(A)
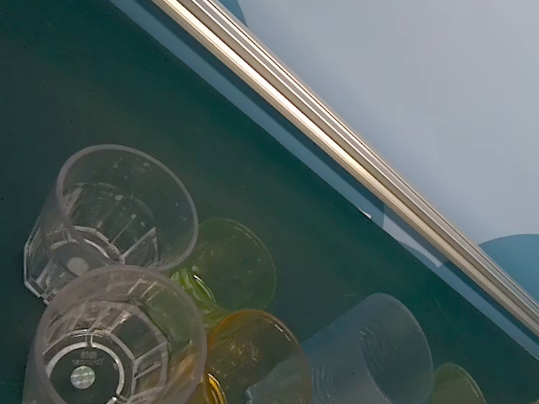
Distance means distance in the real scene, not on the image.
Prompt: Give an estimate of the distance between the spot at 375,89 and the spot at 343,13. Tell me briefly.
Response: Close to 8.4 centimetres.

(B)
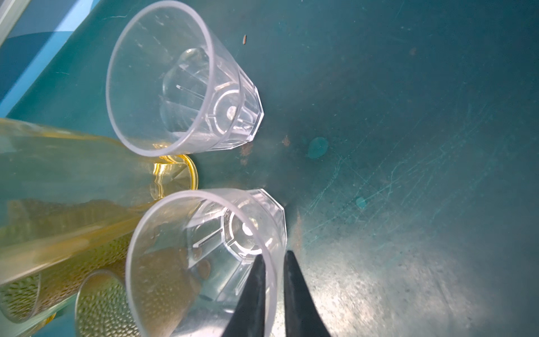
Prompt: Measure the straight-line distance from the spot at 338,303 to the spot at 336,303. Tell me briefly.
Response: I get 0.2 centimetres.

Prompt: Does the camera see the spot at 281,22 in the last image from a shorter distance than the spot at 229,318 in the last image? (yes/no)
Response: No.

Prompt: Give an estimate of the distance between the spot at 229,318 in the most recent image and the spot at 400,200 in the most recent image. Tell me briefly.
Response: Just about 13.9 centimetres.

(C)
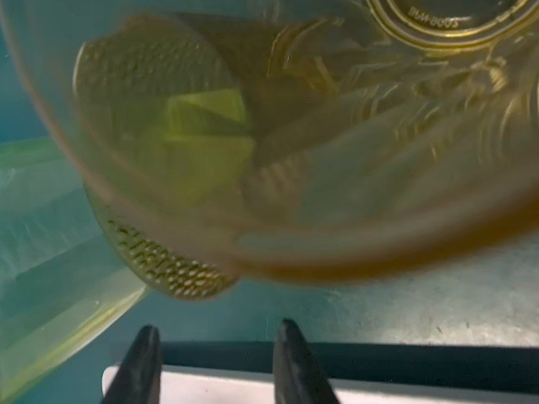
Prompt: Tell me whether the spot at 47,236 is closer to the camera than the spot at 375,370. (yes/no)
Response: Yes.

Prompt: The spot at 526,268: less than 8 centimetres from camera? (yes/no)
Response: No.

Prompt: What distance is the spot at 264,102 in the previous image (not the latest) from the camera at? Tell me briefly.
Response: About 18.2 centimetres from the camera.

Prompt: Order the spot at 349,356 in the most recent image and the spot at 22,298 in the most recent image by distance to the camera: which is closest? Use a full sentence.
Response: I'd say the spot at 22,298 in the most recent image.

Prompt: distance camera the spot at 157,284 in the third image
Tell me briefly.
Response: The depth is 12.3 centimetres.

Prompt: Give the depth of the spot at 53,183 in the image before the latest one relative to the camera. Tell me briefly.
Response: I'd say 9.7 centimetres.

